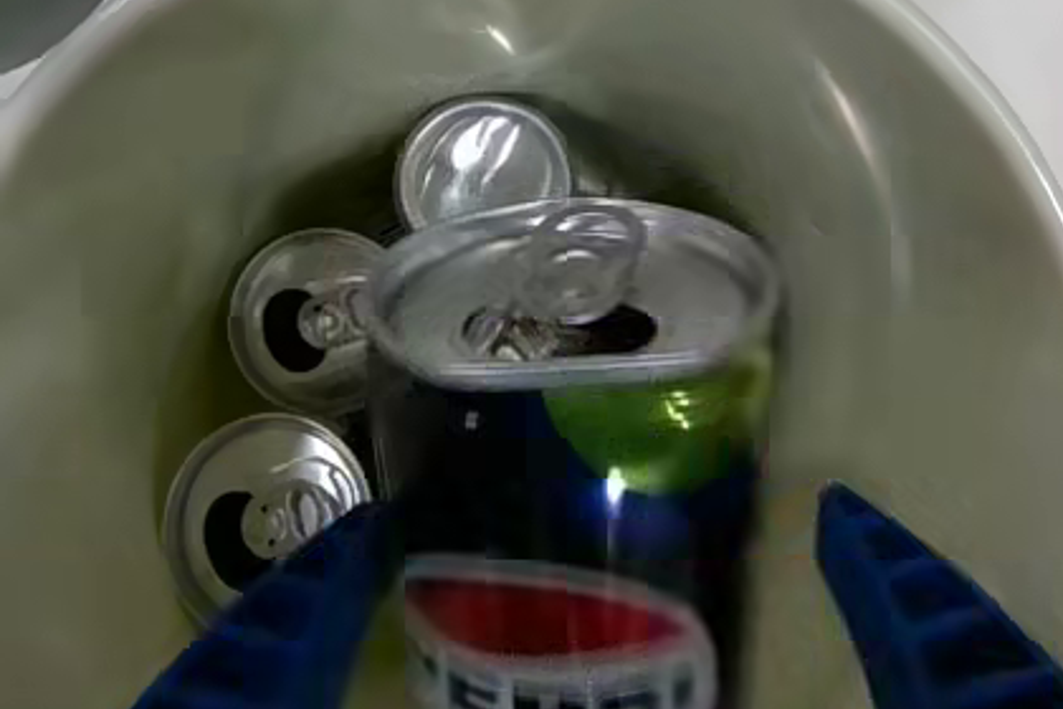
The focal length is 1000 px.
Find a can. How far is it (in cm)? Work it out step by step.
Position in the image: (239, 502)
Edges: (168, 558), (332, 433)
Span in pixels = √((332 − 168)² + (558 − 433)²) = 206 px
Physical span ≈ 4.7 cm
Distance = focal length × physical span ÷ span in pixels = 1000 × 4.7 ÷ 206 = 22.8 cm
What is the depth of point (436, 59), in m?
0.255
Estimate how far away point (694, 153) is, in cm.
28.5
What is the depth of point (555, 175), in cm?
28.6
